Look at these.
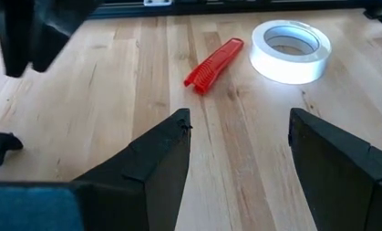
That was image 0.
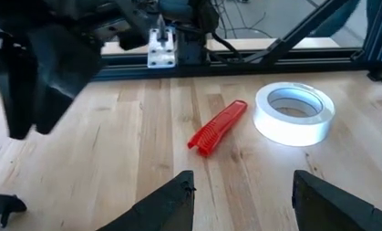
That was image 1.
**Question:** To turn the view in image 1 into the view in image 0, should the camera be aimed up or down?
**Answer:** Down

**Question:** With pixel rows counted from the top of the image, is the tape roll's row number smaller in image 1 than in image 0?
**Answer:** No

